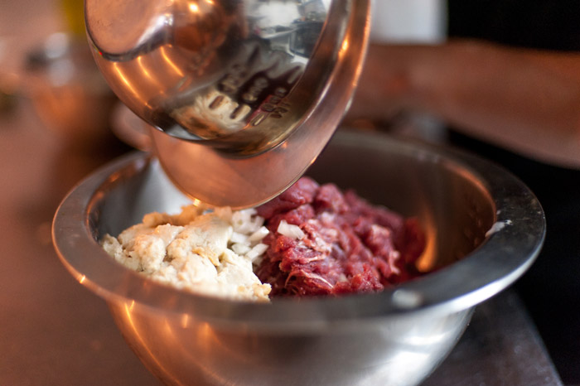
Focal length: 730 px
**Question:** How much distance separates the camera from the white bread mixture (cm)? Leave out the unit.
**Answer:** 43.4

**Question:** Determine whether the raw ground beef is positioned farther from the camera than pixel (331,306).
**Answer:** yes

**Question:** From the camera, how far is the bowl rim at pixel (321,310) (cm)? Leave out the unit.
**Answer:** 35.0

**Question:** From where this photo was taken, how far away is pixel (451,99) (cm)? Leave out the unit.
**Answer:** 65.9

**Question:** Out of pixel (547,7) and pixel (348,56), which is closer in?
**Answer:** pixel (348,56)

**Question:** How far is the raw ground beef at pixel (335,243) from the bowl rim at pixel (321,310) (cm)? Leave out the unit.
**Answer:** 14.0

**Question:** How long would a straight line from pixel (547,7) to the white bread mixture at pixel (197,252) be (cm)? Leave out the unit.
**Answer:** 37.2

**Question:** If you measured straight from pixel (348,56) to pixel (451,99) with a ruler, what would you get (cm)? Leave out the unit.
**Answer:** 21.3

